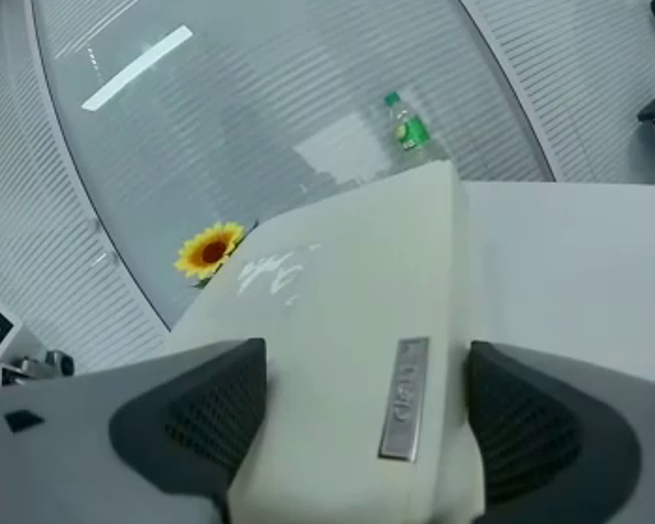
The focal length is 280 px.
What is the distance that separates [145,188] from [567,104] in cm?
114.0

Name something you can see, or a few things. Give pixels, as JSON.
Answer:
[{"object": "file box", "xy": [357, 391]}, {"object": "small metal tag", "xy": [404, 400]}]

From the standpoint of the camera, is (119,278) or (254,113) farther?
(119,278)

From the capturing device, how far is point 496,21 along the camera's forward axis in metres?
0.48

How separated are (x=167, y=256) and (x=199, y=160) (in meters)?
0.24

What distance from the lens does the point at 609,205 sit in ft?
0.62

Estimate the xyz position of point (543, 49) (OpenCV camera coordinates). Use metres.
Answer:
(0.579, -0.561, 0.495)

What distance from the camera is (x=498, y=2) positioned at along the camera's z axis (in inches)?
18.28

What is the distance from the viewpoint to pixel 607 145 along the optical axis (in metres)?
0.56

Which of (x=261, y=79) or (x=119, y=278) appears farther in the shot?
(x=119, y=278)

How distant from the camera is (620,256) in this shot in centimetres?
14.8

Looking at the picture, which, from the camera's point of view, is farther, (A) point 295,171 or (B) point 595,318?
(A) point 295,171

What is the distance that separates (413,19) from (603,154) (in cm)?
70.0

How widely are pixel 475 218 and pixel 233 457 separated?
1.273ft

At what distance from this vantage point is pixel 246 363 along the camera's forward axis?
8.8 cm

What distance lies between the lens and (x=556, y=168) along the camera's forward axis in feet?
1.88

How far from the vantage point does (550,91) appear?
530 millimetres

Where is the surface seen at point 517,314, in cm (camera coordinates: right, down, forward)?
(14.0, 4.5, 18.7)
